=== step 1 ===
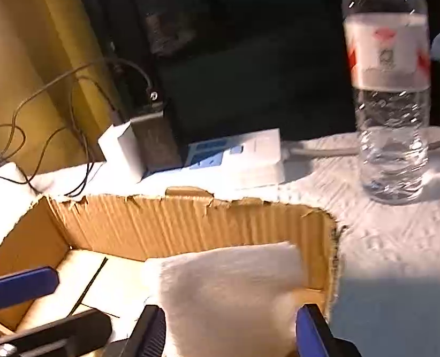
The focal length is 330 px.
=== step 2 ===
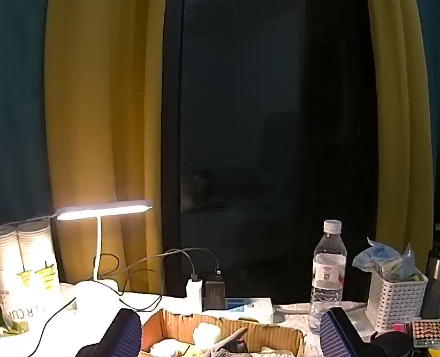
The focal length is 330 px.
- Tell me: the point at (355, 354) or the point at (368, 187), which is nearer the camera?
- the point at (355, 354)
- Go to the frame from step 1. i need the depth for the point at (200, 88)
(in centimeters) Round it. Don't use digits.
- seventy-three centimetres
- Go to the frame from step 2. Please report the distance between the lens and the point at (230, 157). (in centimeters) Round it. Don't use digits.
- one hundred seven centimetres
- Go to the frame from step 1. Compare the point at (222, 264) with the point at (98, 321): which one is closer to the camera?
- the point at (98, 321)
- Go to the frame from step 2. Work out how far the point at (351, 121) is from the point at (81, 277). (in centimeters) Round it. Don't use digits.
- one hundred six centimetres
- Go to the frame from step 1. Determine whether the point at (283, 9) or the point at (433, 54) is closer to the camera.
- the point at (433, 54)
